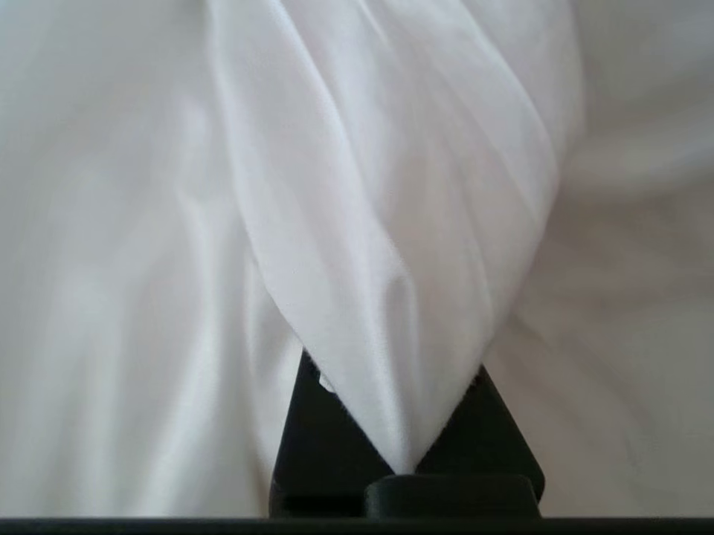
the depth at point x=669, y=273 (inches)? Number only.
9.2
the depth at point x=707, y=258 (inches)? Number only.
9.1
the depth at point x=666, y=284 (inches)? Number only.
9.2
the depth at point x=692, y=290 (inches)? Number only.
9.2
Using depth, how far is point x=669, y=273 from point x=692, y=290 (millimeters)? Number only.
15
